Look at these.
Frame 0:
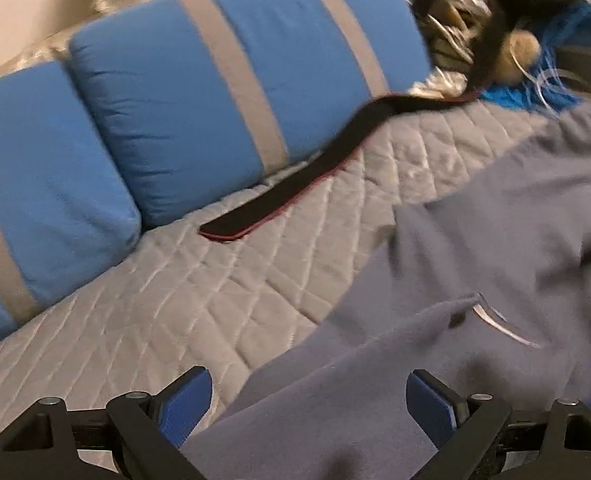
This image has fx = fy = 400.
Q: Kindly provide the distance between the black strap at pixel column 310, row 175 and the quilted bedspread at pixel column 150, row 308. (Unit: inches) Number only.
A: 10.8
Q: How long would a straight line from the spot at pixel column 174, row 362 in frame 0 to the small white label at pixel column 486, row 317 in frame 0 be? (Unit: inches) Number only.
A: 9.2
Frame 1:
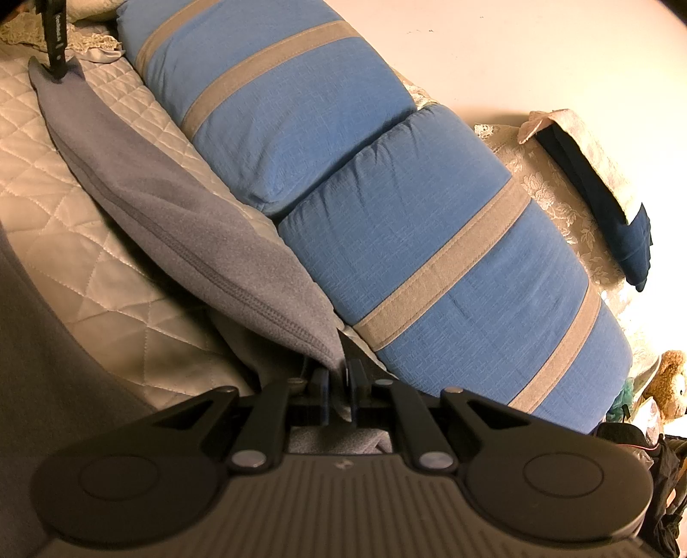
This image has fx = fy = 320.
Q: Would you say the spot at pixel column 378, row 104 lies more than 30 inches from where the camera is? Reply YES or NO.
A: NO
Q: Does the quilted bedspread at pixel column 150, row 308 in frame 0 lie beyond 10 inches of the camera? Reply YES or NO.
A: YES
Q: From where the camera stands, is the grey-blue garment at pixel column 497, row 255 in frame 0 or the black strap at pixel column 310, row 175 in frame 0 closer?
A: grey-blue garment
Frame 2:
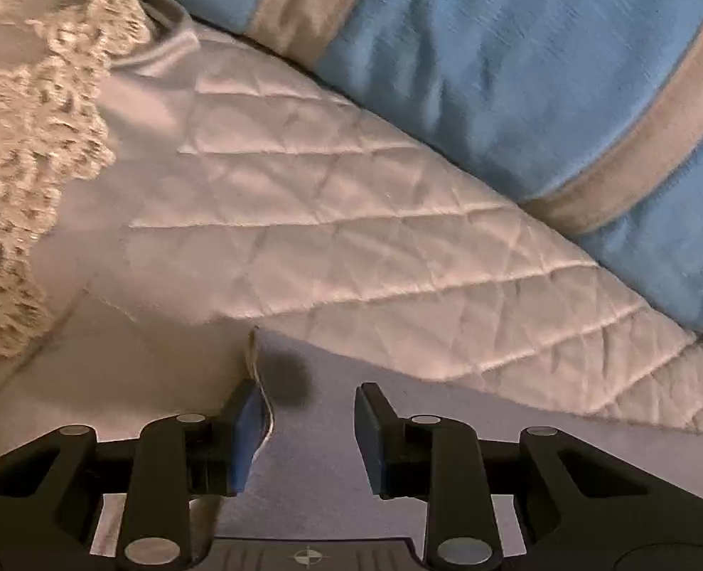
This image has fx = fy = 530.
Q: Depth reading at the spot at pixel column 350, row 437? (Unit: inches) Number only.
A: 7.5
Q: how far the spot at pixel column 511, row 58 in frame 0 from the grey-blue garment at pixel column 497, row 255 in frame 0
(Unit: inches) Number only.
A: 20.8
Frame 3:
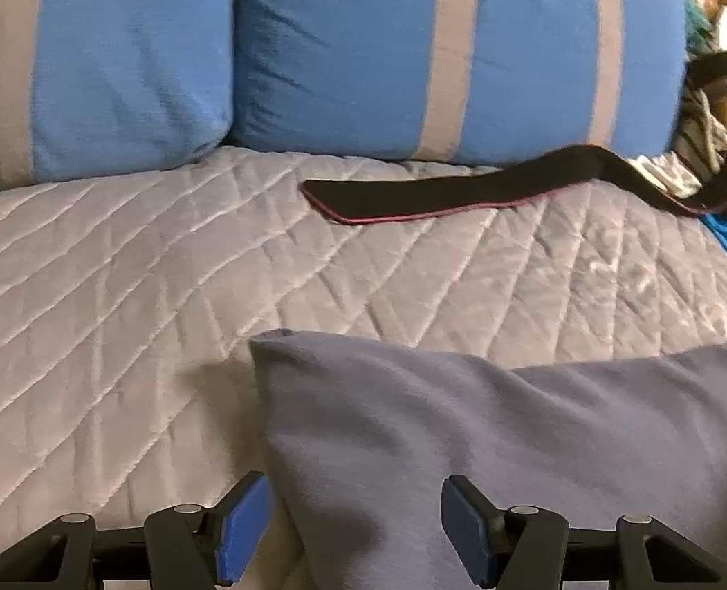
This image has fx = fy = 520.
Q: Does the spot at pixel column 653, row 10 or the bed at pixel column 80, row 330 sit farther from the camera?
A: spot at pixel column 653, row 10
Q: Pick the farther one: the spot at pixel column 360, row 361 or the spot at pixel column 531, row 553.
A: spot at pixel column 360, row 361
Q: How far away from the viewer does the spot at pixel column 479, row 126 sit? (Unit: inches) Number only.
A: 19.9
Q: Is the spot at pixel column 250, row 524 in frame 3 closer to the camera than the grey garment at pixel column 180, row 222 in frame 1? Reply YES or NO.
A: YES
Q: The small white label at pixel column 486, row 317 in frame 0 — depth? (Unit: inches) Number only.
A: 9.3
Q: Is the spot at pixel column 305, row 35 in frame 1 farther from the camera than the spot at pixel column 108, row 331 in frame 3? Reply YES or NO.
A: YES
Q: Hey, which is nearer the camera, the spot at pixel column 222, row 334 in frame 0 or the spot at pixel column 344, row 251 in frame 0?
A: spot at pixel column 222, row 334 in frame 0
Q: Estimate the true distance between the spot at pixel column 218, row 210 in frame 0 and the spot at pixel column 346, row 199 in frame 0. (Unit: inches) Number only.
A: 6.4
